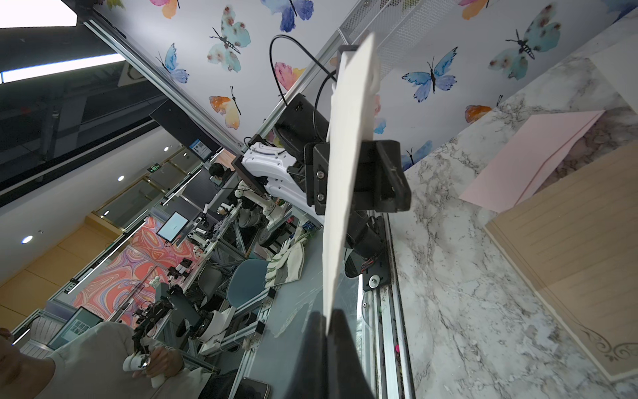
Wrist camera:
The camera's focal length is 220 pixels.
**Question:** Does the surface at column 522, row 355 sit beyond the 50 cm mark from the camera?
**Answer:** nope

